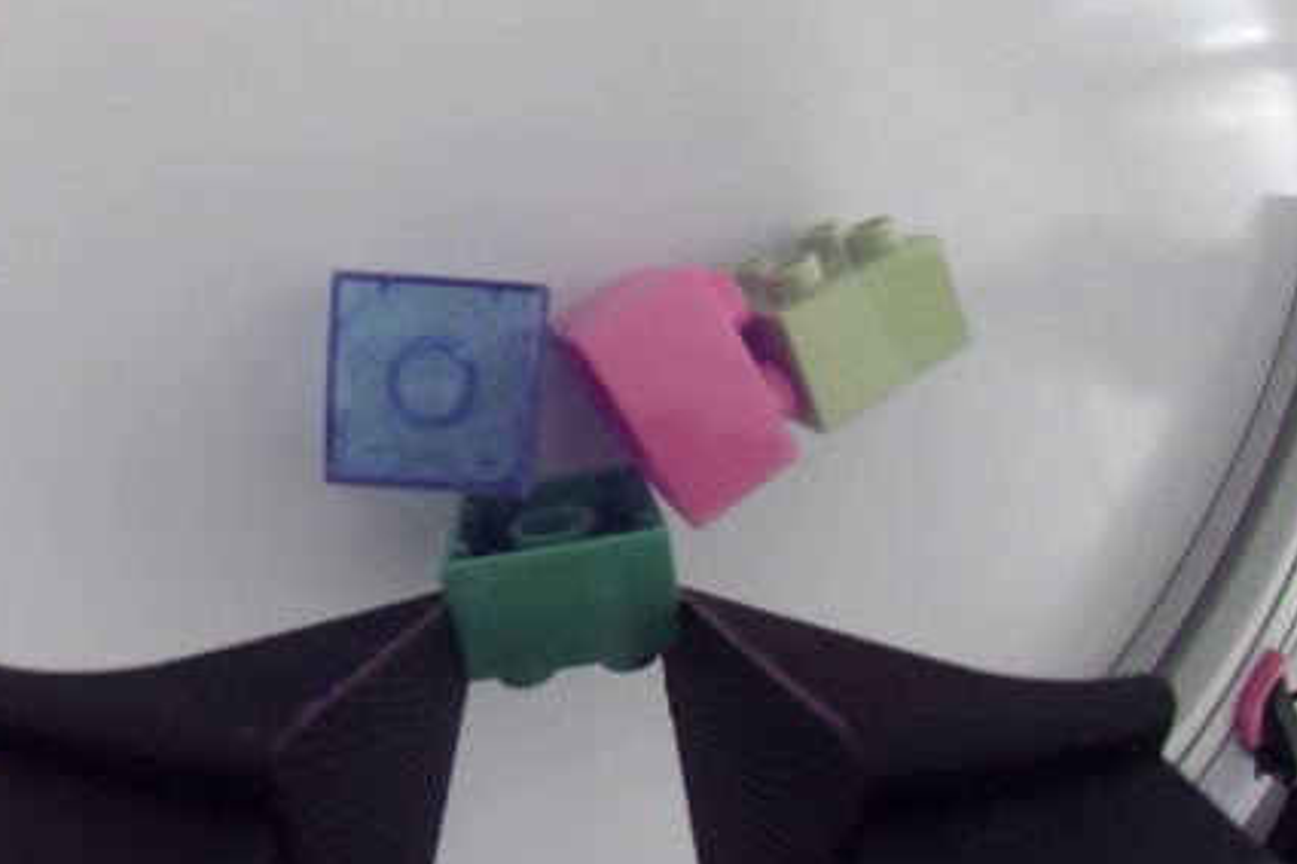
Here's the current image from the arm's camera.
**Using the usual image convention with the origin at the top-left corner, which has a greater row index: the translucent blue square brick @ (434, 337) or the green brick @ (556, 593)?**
The green brick

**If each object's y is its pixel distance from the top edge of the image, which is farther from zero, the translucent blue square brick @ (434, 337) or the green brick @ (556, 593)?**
The green brick

